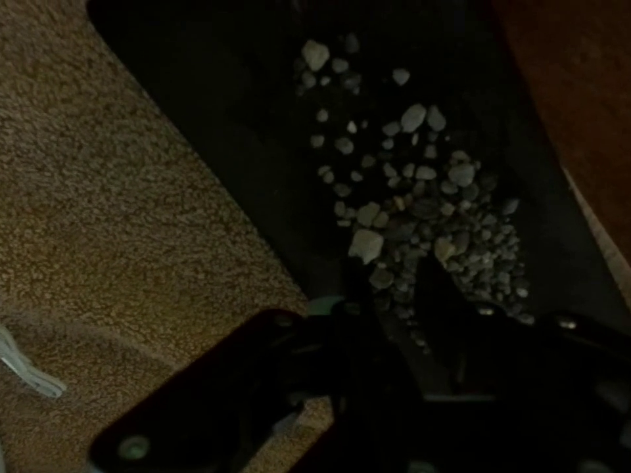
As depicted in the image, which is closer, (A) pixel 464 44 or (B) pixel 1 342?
(A) pixel 464 44

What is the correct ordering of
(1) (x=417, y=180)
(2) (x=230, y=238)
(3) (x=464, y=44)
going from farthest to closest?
(2) (x=230, y=238)
(1) (x=417, y=180)
(3) (x=464, y=44)

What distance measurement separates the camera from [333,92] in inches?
6.31

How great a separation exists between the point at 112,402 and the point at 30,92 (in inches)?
5.63

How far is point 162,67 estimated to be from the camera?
0.162 m

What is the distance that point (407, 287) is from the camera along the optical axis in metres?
0.187

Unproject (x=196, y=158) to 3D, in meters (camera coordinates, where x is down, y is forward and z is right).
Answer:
(-0.029, 0.181, -0.045)

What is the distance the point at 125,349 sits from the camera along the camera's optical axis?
21.4 cm

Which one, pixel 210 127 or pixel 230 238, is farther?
pixel 230 238

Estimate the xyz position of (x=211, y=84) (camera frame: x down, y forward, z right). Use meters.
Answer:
(-0.051, 0.162, -0.035)

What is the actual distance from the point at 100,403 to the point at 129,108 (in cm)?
14.2

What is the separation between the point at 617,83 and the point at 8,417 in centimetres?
30.3

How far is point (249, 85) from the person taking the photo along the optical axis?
6.33 inches

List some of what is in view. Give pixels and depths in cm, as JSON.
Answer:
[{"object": "tray", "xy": [263, 137], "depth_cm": 16.9}]

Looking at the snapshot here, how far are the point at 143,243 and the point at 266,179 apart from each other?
60 millimetres

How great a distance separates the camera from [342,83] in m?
0.158

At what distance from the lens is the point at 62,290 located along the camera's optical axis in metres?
0.202

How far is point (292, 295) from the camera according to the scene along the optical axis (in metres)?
0.202
